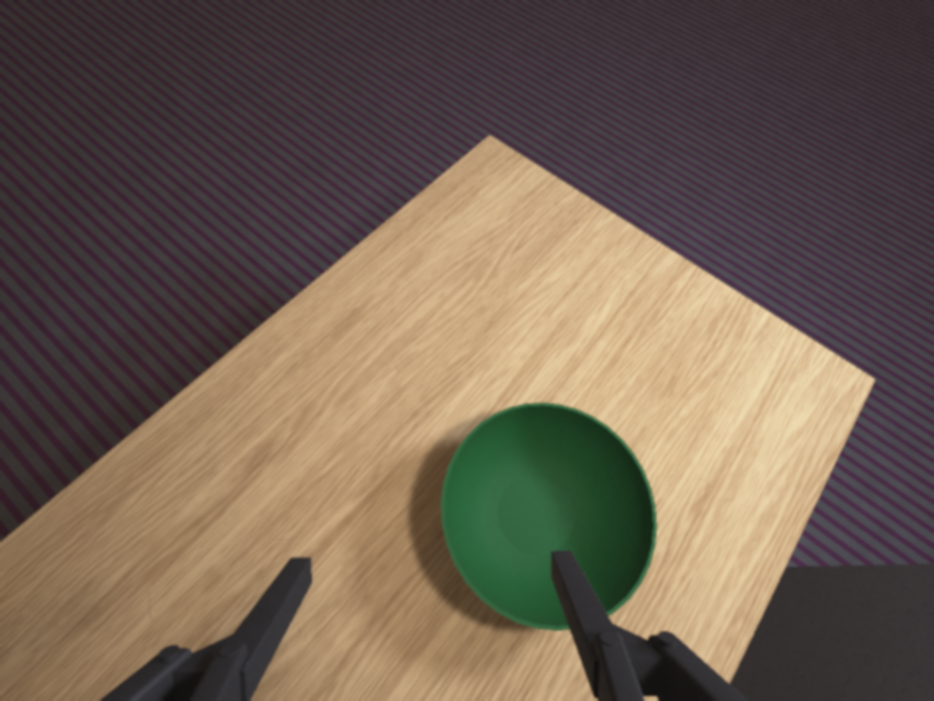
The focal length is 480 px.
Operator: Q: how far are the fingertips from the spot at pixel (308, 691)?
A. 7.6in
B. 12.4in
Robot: B. 12.4in
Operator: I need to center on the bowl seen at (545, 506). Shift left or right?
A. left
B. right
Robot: B. right
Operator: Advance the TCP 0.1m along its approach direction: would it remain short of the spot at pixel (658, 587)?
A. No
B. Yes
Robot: B. Yes
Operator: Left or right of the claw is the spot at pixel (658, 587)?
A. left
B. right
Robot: B. right
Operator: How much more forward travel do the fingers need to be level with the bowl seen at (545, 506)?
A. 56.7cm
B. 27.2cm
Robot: B. 27.2cm
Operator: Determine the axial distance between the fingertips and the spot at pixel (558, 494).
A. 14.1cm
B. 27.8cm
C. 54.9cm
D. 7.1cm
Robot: B. 27.8cm
